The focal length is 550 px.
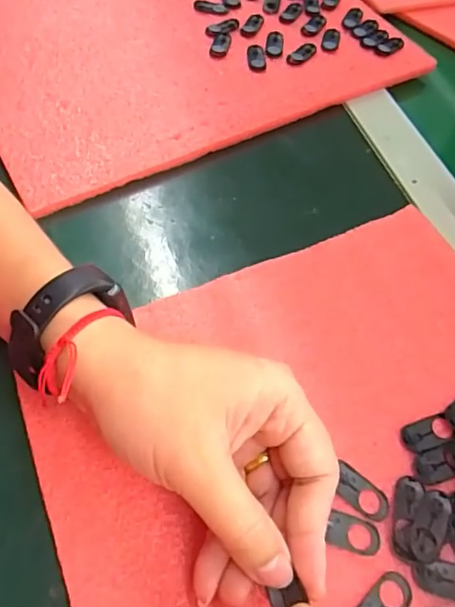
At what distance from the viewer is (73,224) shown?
1.128ft

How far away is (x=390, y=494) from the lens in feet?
0.883

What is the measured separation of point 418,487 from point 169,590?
12.0cm

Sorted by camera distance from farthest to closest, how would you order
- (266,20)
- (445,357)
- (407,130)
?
(266,20)
(407,130)
(445,357)

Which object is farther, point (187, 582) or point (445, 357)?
point (445, 357)

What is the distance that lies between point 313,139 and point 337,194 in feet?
0.209

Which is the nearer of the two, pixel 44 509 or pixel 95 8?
pixel 44 509

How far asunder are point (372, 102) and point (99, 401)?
33.2 centimetres

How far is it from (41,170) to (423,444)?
0.277 meters

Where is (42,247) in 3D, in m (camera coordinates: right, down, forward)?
(-0.091, -0.029, 0.262)

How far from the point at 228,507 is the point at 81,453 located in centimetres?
9.3

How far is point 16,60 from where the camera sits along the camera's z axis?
40.8 cm

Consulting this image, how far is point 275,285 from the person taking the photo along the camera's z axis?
0.322 meters

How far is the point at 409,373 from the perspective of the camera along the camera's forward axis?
0.301 metres

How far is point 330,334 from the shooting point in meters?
0.309

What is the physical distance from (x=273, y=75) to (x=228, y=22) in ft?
0.256

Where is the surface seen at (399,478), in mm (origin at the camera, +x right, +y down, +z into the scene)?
(80, 79, 273)

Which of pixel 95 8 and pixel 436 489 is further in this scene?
pixel 95 8

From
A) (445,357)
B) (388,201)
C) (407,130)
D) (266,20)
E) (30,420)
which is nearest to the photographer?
(30,420)

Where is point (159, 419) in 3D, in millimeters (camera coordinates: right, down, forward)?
(-25, 40, 205)

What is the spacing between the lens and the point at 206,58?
0.422 m

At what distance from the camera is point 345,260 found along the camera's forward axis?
0.336 m

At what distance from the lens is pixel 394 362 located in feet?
0.997
